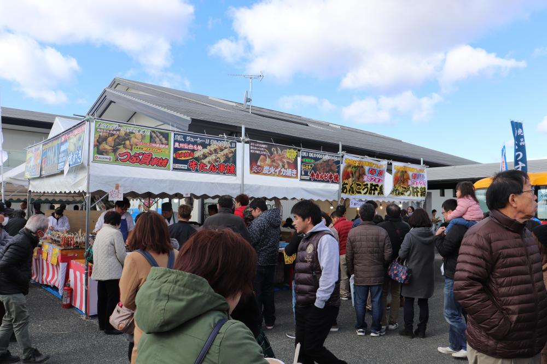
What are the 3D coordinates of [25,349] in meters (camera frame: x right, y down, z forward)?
(-2.84, 1.92, 4.29)

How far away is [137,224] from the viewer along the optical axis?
128 inches

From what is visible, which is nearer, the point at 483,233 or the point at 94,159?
the point at 483,233

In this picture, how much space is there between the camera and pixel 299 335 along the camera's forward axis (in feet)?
12.2

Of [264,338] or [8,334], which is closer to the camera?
[264,338]

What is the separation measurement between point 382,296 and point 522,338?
348 cm

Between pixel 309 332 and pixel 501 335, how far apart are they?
1.68 m

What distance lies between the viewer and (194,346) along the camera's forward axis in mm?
1143

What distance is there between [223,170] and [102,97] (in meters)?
9.15

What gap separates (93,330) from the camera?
5688mm

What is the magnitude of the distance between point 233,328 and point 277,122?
1728 centimetres

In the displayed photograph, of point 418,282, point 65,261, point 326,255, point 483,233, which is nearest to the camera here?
point 483,233

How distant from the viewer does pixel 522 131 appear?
1013 centimetres

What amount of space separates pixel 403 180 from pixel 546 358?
24.5 ft

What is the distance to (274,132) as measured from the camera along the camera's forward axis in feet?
44.5

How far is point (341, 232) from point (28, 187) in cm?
803

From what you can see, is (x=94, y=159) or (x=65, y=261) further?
(x=65, y=261)

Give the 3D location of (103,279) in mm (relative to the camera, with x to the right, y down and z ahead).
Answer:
(-2471, 1416, 5426)

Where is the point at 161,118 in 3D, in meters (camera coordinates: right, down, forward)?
(-3.51, -1.98, 11.73)

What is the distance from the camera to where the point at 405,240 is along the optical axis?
559 centimetres

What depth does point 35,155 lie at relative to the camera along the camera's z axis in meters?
8.77

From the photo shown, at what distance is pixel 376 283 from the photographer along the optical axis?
5.48 metres

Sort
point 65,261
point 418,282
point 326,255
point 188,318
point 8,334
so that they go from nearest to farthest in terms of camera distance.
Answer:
point 188,318 < point 326,255 < point 8,334 < point 418,282 < point 65,261
